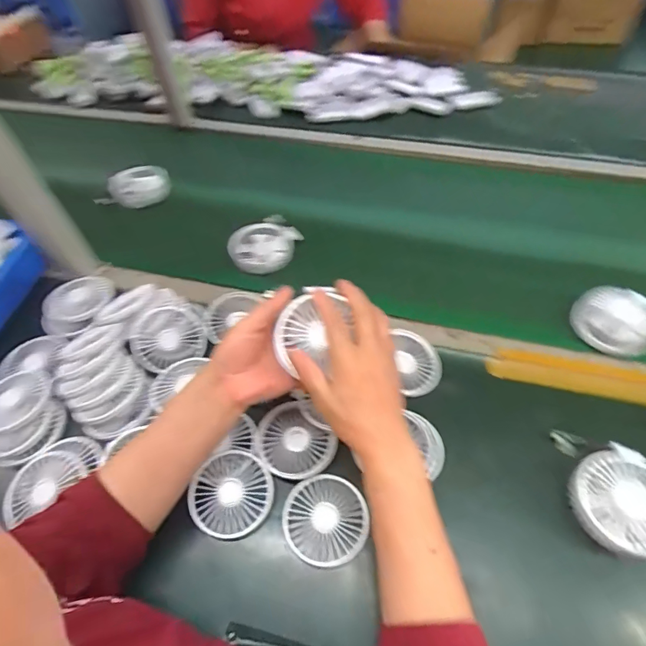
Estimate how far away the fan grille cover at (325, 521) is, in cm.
44.5
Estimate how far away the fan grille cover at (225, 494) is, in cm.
46.0
